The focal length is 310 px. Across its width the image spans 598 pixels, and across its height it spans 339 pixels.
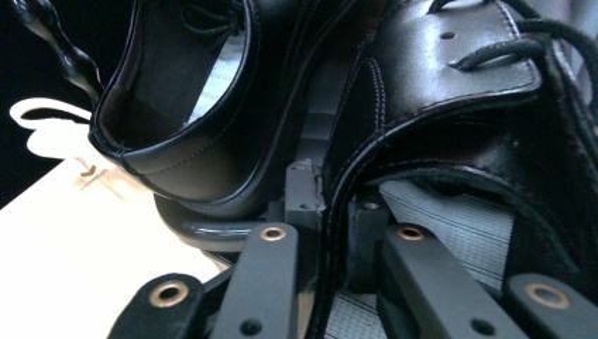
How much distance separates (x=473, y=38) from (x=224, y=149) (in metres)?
0.106

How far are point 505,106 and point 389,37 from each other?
4.4cm

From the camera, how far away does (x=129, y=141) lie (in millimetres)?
143

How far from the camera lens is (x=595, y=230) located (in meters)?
0.072

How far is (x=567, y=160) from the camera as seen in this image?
0.075 metres

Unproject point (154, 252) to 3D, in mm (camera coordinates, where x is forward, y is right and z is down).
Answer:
(314, -148, 85)

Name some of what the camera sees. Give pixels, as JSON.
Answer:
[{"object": "black leather lace-up shoe", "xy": [481, 106]}]

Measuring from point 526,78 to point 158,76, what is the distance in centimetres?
17.4

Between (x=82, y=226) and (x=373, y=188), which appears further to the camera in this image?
(x=82, y=226)

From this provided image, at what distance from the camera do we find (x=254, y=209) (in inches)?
7.34

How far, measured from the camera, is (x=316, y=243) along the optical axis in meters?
0.083

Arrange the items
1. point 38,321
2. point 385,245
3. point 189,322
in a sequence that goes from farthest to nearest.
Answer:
1. point 38,321
2. point 385,245
3. point 189,322

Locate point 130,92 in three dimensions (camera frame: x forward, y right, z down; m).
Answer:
(0.162, -0.089, -0.041)

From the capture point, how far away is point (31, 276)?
314mm

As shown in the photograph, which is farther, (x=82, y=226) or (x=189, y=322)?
(x=82, y=226)

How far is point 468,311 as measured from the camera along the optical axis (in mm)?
50

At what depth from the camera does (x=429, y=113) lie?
0.243 ft

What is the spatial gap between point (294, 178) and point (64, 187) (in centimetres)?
41.9
